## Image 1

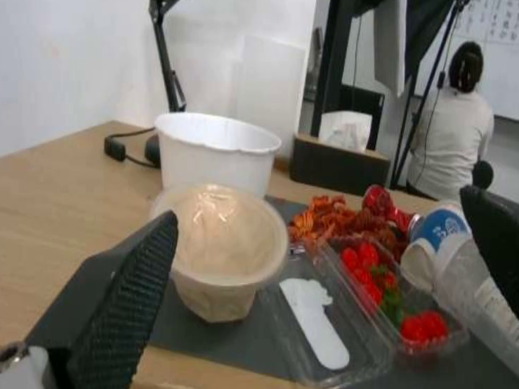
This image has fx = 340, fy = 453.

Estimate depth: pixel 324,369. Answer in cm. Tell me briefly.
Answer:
Roughly 32 centimeters.
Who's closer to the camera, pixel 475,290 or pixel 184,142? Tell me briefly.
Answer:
Pixel 475,290 is in front.
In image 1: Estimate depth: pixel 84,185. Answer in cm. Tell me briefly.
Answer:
About 57 centimeters from the camera.
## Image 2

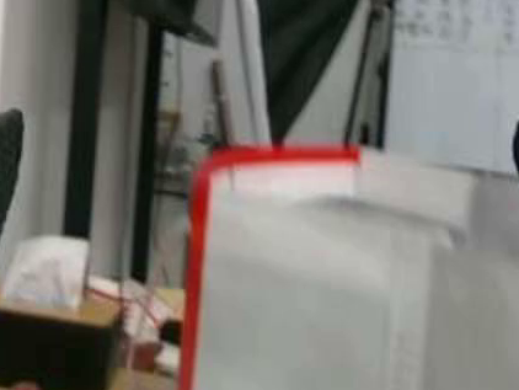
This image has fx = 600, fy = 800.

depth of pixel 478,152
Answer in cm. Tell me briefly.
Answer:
Approximately 256 centimeters.
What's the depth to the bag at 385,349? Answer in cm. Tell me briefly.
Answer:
Roughly 23 centimeters.
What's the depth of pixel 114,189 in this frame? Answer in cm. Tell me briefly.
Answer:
It's about 129 centimeters away.
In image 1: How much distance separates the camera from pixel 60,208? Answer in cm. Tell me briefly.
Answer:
About 50 centimeters from the camera.
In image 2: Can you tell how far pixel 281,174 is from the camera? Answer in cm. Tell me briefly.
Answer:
It's roughly 44 centimeters from the lens.
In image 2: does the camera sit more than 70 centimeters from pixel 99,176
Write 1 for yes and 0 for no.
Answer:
1
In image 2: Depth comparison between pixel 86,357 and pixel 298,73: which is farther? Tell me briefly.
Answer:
That's pixel 298,73.
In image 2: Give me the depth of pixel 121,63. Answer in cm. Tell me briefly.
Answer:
The camera is 120 centimeters from pixel 121,63.
